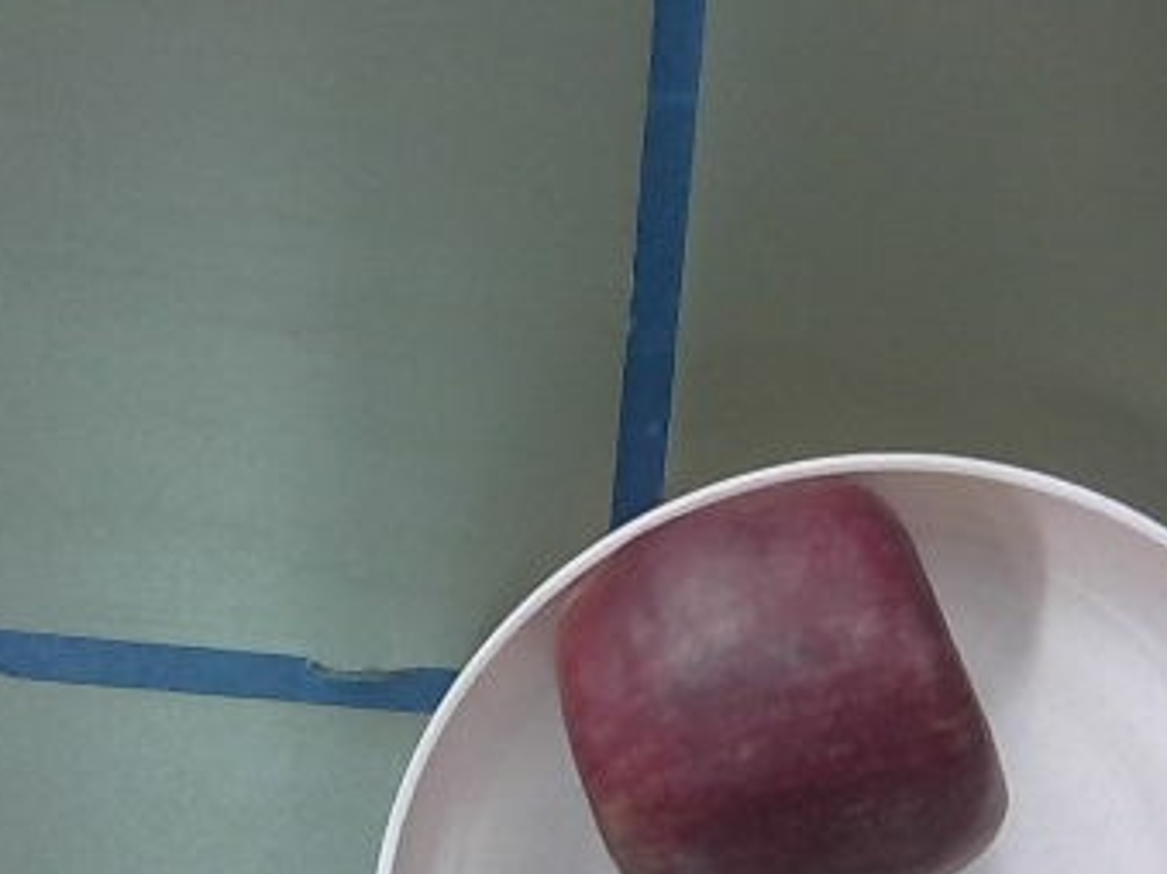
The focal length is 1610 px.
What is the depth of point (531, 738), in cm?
31.3
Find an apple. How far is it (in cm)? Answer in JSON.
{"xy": [772, 720], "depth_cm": 24.9}
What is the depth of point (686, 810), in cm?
25.3
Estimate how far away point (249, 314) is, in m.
0.317
